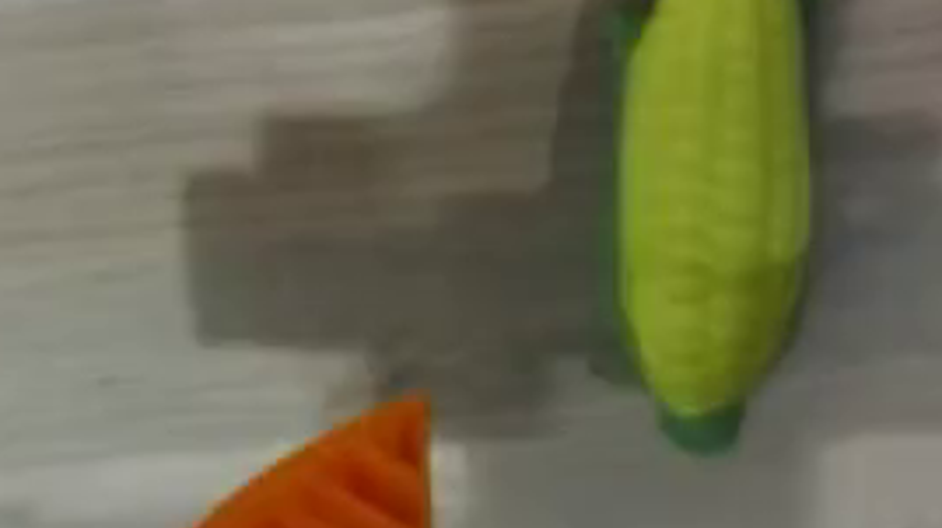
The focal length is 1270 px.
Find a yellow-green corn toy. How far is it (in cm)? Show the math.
Position in the image: (716, 166)
Edges: (614, 181), (814, 181)
Apparent size = 814 - 614 = 200 px
Real size ≈ 3.3 cm
Distance = focal length · real size / apparent size = 1270 · 3.3 / 200 = 21.0 cm
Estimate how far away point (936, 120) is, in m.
0.234
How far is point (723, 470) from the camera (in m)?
0.264
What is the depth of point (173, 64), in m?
0.226
